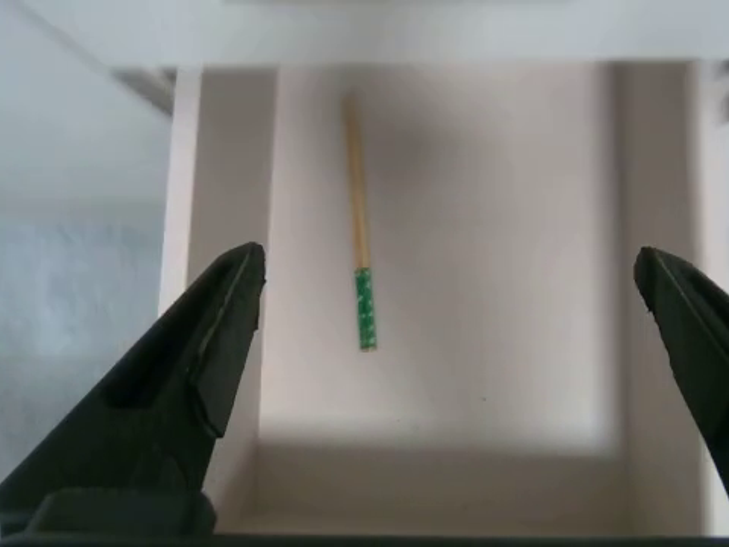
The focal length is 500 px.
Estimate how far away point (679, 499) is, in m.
0.329
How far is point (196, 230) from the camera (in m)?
0.327
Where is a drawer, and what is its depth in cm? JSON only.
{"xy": [222, 228], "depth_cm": 36.3}
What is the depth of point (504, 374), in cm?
42.6
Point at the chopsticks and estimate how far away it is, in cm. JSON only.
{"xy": [362, 228], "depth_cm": 44.7}
